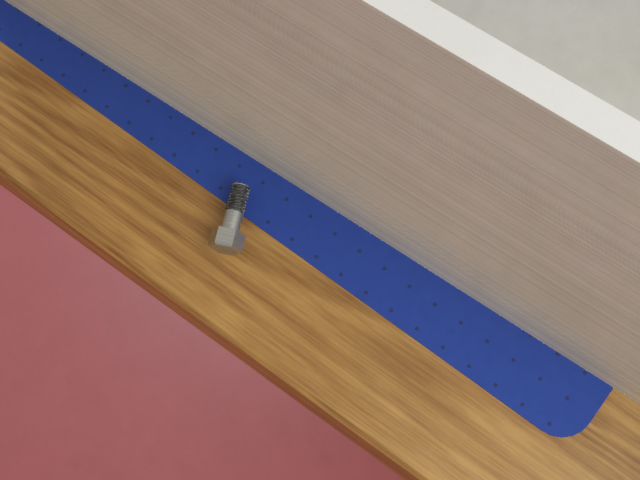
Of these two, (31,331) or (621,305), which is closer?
(621,305)

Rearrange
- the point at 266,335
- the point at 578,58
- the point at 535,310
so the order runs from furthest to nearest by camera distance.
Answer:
the point at 578,58, the point at 266,335, the point at 535,310

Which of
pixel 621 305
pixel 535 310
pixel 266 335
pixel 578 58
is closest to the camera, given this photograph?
pixel 621 305

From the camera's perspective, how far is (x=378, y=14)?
0.29 m

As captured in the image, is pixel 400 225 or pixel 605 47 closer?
pixel 400 225

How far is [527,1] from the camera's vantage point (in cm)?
47.8

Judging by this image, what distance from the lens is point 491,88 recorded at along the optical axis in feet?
0.94

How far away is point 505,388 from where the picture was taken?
0.42 metres

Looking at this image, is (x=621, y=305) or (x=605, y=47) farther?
(x=605, y=47)

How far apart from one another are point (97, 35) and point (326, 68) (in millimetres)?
148

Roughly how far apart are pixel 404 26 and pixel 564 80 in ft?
0.14

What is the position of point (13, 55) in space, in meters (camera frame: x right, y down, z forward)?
(-0.136, -0.082, 0.476)

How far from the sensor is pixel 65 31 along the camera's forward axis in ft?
1.54

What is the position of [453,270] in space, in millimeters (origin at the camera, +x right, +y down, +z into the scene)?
(52, 12, 423)

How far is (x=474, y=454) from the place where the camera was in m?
0.42

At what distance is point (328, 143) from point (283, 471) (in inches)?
30.36

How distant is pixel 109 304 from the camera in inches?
46.11

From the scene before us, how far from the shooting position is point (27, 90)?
0.47m

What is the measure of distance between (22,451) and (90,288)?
0.610 ft

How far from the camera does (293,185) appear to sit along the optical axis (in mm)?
453

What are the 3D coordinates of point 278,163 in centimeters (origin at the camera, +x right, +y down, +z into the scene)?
(-1.7, -3.1, 44.3)

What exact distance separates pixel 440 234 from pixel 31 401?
0.83 m

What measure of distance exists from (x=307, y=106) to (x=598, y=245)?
11.1cm
